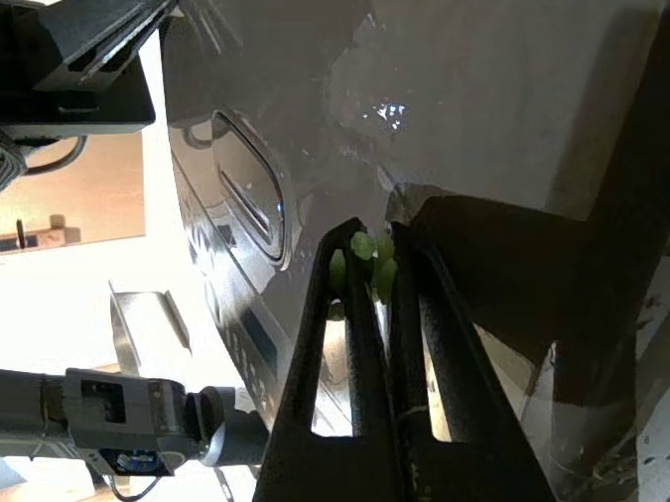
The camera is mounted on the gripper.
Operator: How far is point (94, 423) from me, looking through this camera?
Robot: 55.7cm.
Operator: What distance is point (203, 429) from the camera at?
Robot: 60.6cm.
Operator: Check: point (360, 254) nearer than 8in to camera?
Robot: Yes.
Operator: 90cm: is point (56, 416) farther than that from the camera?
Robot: No.
